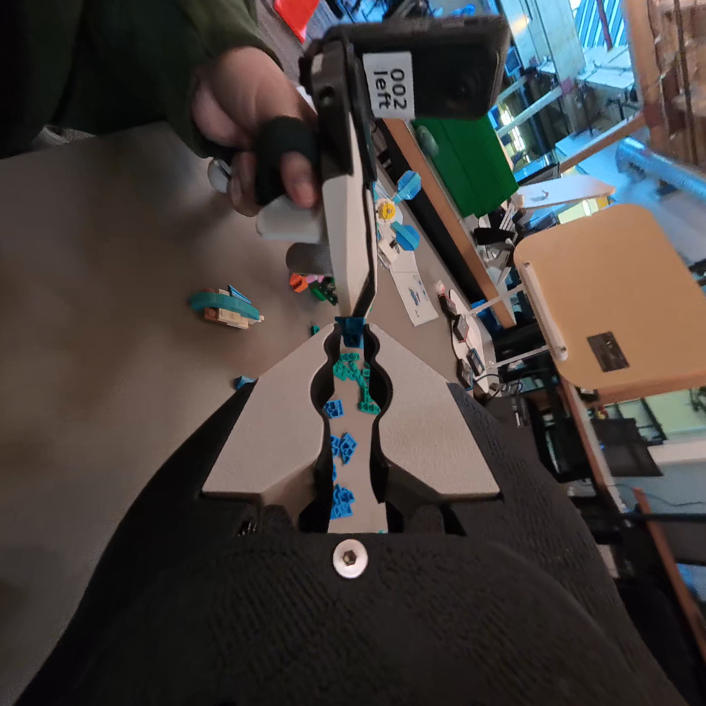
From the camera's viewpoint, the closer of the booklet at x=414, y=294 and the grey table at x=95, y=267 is the grey table.
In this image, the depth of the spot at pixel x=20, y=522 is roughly 11.8 cm.
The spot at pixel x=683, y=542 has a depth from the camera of 172.4 cm.
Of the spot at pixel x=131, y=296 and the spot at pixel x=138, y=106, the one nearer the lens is the spot at pixel x=131, y=296.
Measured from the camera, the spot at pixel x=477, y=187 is 71.4 cm away.
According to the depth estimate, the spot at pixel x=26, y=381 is 13.3 cm from the camera.
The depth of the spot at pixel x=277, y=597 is 4.6 cm.
